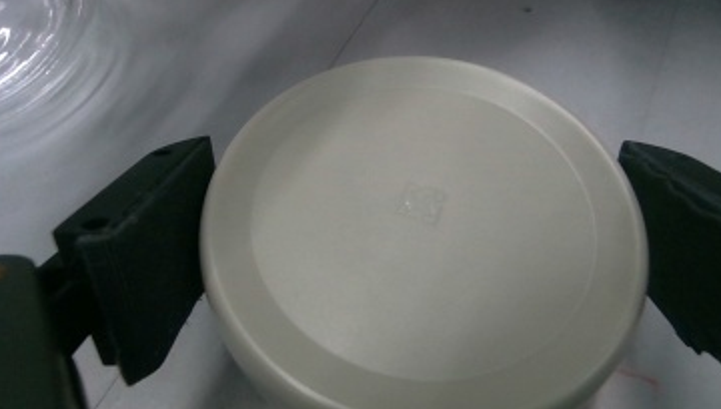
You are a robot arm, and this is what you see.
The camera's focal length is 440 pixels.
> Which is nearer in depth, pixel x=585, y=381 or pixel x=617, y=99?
pixel x=585, y=381
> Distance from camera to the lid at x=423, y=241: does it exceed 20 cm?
No.
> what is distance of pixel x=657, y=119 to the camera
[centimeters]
12
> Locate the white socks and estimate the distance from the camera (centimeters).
Can't see any white socks.
